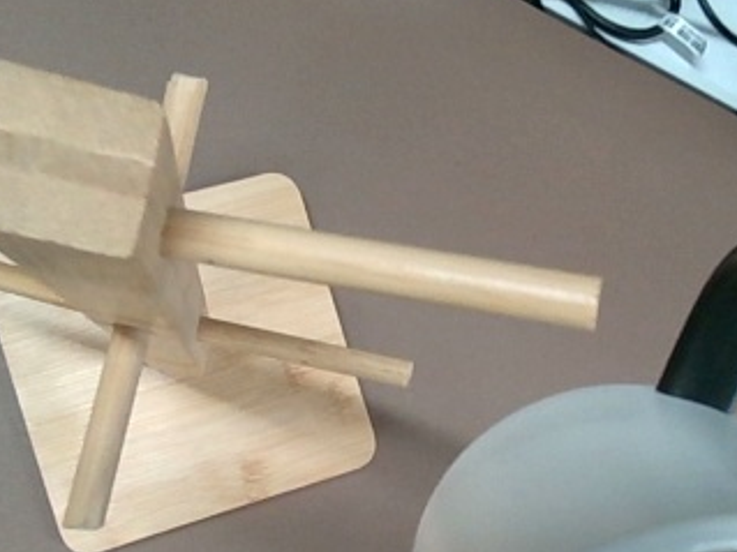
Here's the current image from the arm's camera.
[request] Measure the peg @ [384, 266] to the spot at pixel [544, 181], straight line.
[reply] Just about 0.374 meters.
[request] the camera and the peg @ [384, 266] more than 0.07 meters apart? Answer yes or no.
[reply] Yes
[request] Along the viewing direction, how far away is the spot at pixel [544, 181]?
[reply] That's 0.515 meters.
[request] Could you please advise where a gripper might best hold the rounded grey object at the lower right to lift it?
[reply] By its black handle
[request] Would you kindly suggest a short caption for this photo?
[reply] Wooden stand with pegs on a table
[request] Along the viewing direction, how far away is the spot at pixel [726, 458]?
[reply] 0.122 meters from the camera.
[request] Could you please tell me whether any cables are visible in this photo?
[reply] Yes, at the top right
